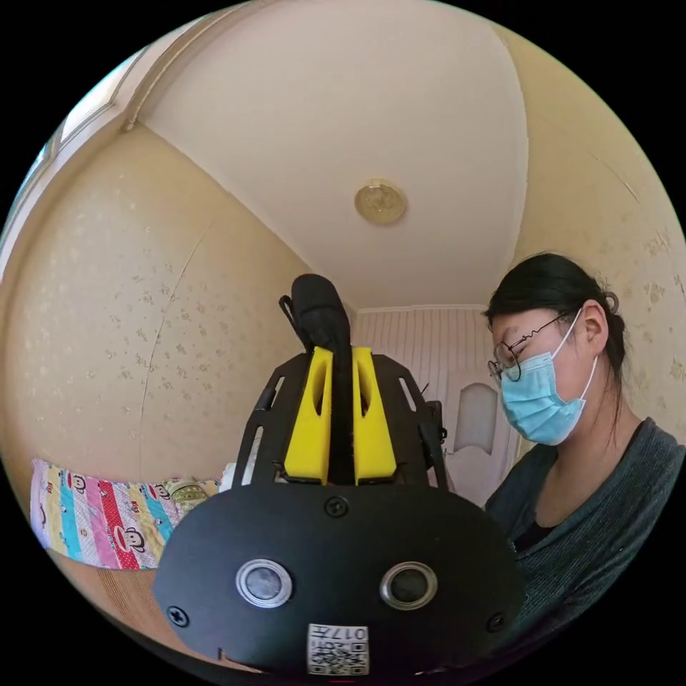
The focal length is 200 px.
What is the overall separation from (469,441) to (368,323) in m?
2.480

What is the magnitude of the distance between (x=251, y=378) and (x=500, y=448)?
10.117 ft

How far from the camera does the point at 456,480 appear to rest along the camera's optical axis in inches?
79.52

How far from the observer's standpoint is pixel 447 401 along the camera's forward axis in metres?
2.510

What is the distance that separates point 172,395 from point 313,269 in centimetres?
231.6

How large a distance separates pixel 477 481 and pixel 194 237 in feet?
13.294

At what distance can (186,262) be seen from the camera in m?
1.256

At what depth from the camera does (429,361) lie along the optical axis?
285.5cm

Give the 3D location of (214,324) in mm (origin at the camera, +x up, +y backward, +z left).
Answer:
(224, -1526, 1157)

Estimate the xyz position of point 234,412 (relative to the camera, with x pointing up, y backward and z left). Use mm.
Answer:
(-586, -1654, 1050)

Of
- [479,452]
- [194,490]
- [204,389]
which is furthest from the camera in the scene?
[479,452]

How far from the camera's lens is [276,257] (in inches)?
84.99

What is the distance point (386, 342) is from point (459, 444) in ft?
6.205

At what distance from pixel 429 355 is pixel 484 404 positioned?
107.5 cm

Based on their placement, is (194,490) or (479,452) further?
(479,452)

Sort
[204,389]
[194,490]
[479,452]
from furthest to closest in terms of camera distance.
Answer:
[479,452] > [204,389] > [194,490]

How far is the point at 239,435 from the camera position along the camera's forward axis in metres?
1.621

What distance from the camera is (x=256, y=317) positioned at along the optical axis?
1930mm

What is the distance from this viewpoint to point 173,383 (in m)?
1.181

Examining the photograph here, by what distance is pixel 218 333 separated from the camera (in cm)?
155.8

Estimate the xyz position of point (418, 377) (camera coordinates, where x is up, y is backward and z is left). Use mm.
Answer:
(-396, -2740, -1010)

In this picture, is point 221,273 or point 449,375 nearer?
point 221,273

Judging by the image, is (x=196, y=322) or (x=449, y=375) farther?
(x=449, y=375)
